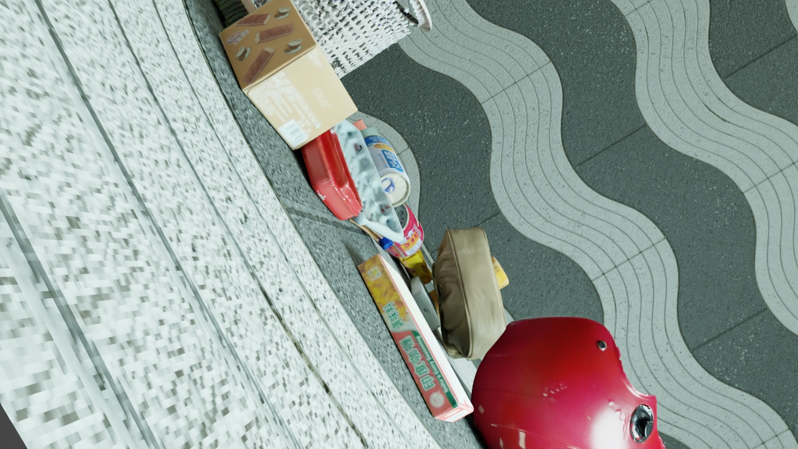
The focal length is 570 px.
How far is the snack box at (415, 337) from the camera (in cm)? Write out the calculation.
Opposite edges: (373, 257), (458, 420)
Real size ~ 17.2 cm
Apparent size = sqrt((458 - 373)**2 + (420 - 257)**2) = 184 px
Depth = focal length * real size / apparent size = 570 * 17.2 / 184 = 53.3 cm
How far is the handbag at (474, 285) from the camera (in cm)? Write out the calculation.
Opposite edges: (460, 228), (477, 359)
Real size ~ 20.4 cm
Apparent size = sqrt((477 - 460)**2 + (359 - 228)**2) = 132 px
Depth = focal length * real size / apparent size = 570 * 20.4 / 132 = 88.1 cm
